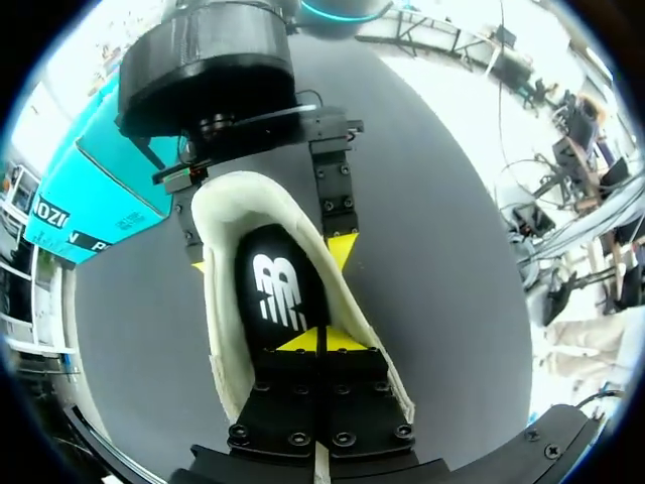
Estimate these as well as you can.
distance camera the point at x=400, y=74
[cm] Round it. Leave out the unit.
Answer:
30
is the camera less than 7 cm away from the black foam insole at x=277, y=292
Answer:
no
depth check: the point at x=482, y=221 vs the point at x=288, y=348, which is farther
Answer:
point at x=482, y=221
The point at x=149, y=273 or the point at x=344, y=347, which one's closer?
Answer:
point at x=344, y=347
